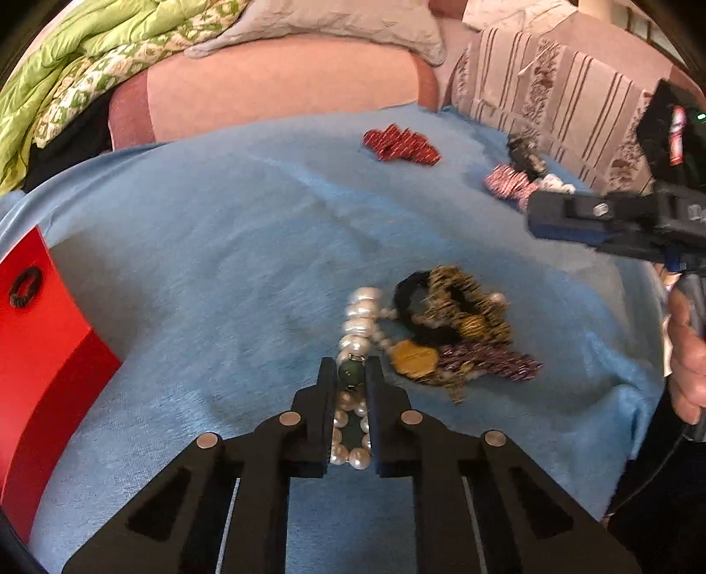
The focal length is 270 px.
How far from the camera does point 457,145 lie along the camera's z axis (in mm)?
398

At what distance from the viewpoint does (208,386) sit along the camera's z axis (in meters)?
0.117

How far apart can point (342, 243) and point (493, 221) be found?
0.560 feet

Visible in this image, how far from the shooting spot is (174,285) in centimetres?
15.4

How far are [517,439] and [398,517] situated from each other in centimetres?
7.6

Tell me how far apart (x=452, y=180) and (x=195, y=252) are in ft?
0.958

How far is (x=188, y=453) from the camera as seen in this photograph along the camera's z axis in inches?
2.30

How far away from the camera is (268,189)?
0.237 metres

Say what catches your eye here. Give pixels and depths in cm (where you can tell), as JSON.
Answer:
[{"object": "pearl bracelet", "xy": [360, 318]}, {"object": "blue blanket", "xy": [221, 265], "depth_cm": 17.0}]

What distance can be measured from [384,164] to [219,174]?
7.68 inches

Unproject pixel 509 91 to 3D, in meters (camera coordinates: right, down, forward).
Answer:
(0.394, -0.504, 0.441)

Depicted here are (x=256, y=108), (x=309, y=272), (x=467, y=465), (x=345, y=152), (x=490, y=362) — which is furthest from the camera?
(x=256, y=108)

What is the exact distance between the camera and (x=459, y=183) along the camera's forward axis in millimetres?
298

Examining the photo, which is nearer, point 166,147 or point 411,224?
point 411,224

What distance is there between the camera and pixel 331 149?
31.6cm

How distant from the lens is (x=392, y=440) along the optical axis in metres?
0.072

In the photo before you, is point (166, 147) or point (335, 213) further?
point (166, 147)

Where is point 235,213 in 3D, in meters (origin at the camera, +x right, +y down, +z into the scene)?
(-0.098, -0.069, 0.209)
